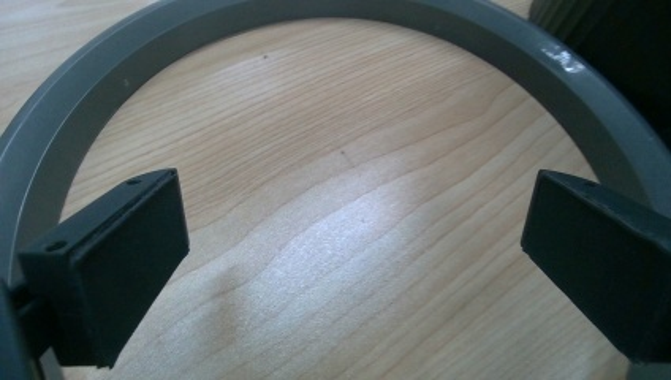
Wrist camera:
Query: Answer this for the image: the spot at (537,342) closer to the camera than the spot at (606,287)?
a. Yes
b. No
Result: b
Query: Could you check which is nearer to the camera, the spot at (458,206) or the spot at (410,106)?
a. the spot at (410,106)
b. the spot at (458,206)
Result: b
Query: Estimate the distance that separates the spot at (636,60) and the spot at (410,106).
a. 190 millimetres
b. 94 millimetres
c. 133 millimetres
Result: b
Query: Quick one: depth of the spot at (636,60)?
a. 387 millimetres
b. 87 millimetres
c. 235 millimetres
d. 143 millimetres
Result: d
